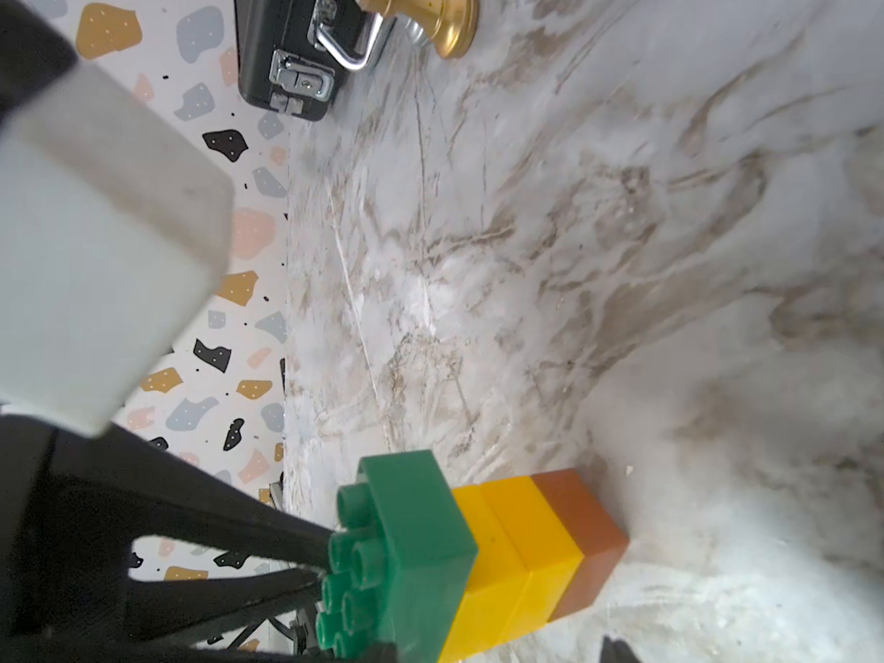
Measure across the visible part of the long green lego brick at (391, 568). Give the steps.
Physical span ≈ 3.3 cm
Endpoints: (329, 547), (462, 592)
Apparent span = sqrt((462 - 329)^2 + (592 - 547)^2) = 140 px
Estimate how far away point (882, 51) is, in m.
0.094
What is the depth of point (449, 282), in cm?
23.8
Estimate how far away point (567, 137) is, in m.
0.167
